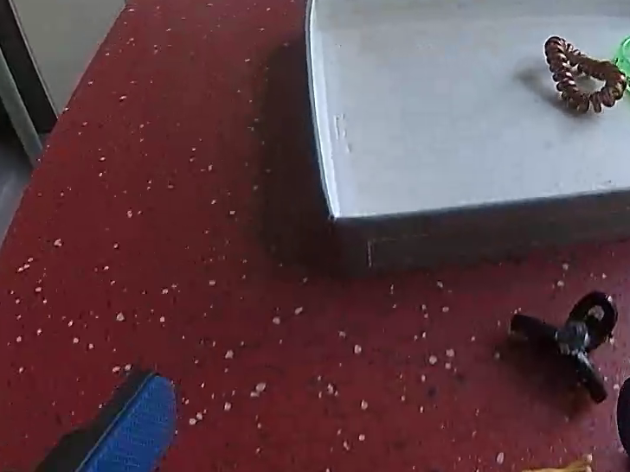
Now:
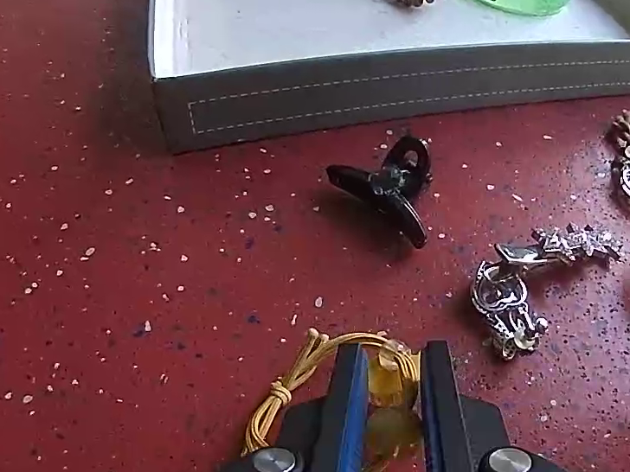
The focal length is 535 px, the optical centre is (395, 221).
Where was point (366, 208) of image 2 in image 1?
[544, 355]
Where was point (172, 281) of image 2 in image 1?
[352, 428]
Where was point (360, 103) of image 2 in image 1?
[540, 239]
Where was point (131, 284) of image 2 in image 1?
[308, 428]
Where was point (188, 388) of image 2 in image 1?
out of view
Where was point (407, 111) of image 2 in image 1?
[580, 241]
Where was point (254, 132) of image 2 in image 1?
[431, 265]
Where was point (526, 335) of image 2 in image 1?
out of view
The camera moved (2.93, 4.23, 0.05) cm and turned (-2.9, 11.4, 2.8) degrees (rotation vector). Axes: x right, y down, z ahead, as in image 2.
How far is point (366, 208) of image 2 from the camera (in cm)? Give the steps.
In image 1: (544, 355)
Lens distortion: too large to triangulate
Depth by eye ≈ 19.4 cm
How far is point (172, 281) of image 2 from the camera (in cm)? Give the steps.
In image 1: (352, 428)
Lens distortion: too large to triangulate
Depth by eye ≈ 16.6 cm
